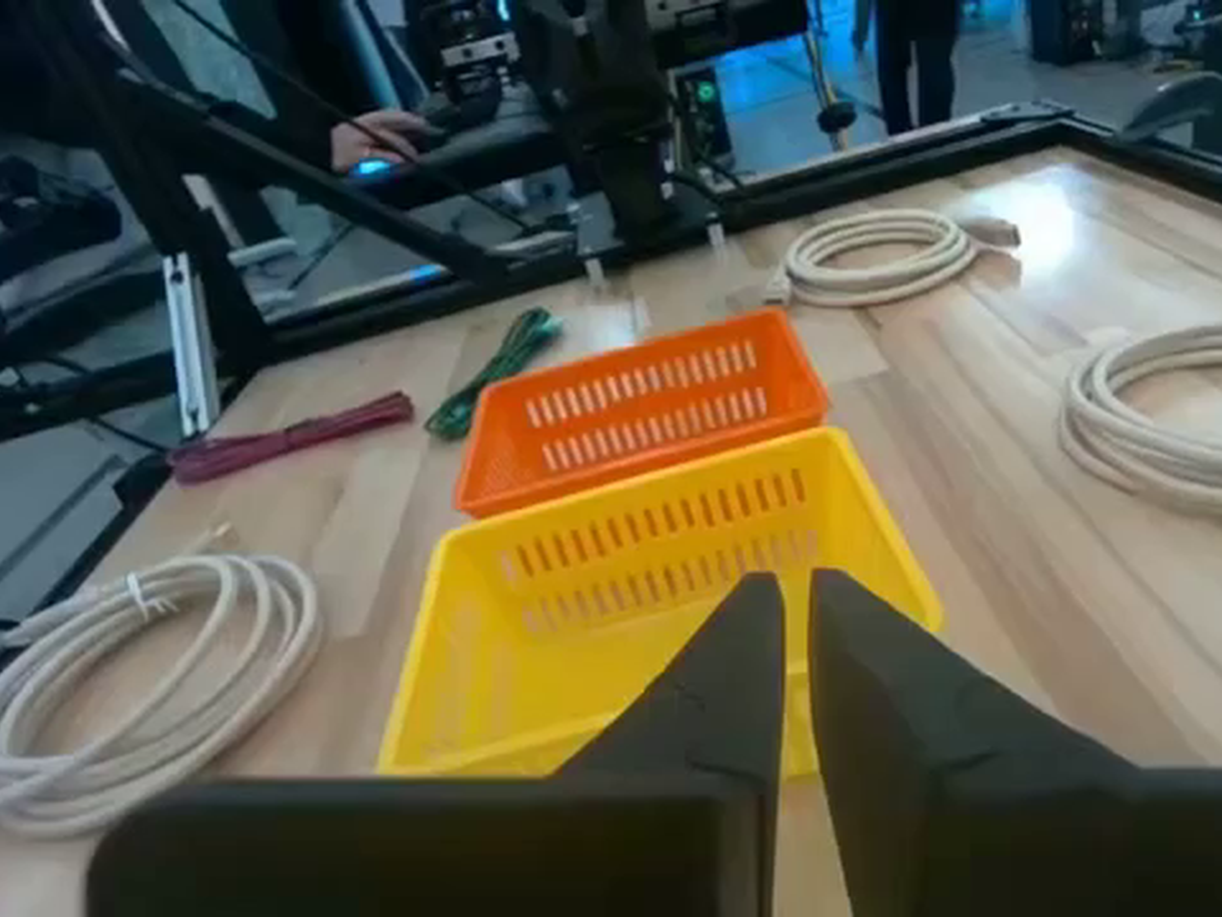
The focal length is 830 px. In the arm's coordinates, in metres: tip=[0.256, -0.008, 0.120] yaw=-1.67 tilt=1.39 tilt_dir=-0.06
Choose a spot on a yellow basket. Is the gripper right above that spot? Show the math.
Yellow basket: at (576, 584)
Spot straight below the gripper: below the picture
Gap right in the picture ≈ -0.093 m
Gap up in the picture ≈ 0.163 m
Picture right, in the arm's axes = (cos(yaw), sin(yaw)) = (cos(-1.67), sin(-1.67)) = (-0.099, -0.995)
Picture up, in the arm's axes = (-sin(yaw), cos(yaw)) = (0.995, -0.099)
Move = gap right · picture right + gap up · picture up = -0.093 · (-0.099, -0.995) + 0.163 · (0.995, -0.099) = (0.171, 0.076) m
New position = tip + move = (0.256, -0.008) + (0.171, 0.076) = (0.427, 0.068) m
Distance to move = √(0.171² + 0.076²) = 0.187 m
Lined up (within 0.02 m)? 0.187 ≥ 0.02, so no
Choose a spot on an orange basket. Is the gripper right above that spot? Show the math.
Orange basket: at (604, 419)
Spot straight below the gripper: below the picture
Gap right in the picture ≈ -0.095 m
Gap up in the picture ≈ 0.286 m
Picture right, in the arm's axes = (cos(yaw), sin(yaw)) = (cos(-1.67), sin(-1.67)) = (-0.099, -0.995)
Picture up, in the arm's axes = (-sin(yaw), cos(yaw)) = (0.995, -0.099)
Move = gap right · picture right + gap up · picture up = -0.095 · (-0.099, -0.995) + 0.286 · (0.995, -0.099) = (0.294, 0.066) m
New position = tip + move = (0.256, -0.008) + (0.294, 0.066) = (0.550, 0.058) m
Distance to move = √(0.294² + 0.066²) = 0.301 m
Lined up (within 0.02 m)? 0.301 ≥ 0.02, so no
